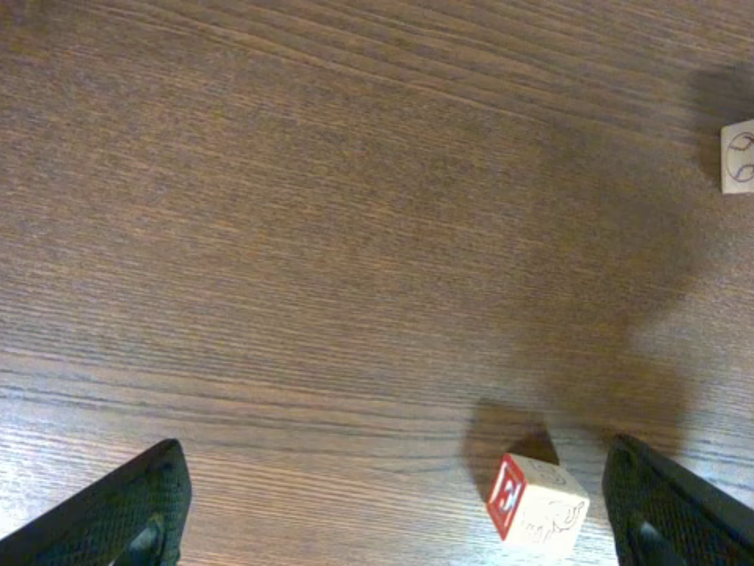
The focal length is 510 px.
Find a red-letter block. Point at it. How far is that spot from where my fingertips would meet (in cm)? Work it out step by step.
Where the fingertips would meet: at (395, 464), depth: about 9.5 cm
Red-letter block: at (541, 502), depth: about 21.3 cm
Ahead = object depth - fingertip depth = 21.3 - 9.5 = 11.8 cm
Right of the fingertips: about 6.0 cm
Down from the fingertips: about 5.8 cm
Straight-line distance = sqrt(ahead^2 + right^2 + down^2) = sqrt(11.8^2 + 6.0^2 + 5.8^2) = 14.5 cm
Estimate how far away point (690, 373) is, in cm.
24.8
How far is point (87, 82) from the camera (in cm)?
20.5
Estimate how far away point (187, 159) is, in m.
0.212
